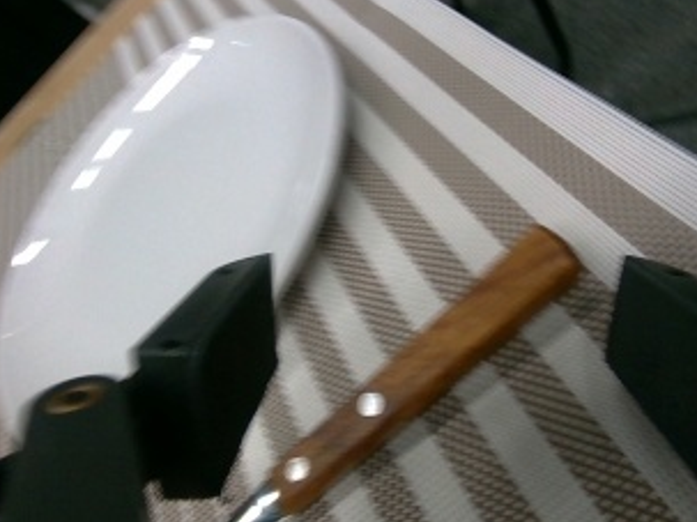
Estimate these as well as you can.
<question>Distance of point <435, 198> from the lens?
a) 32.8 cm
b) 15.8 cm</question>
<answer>b</answer>
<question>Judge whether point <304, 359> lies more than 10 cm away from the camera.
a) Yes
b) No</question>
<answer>a</answer>
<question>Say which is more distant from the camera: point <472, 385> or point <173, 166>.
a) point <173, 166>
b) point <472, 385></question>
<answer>a</answer>
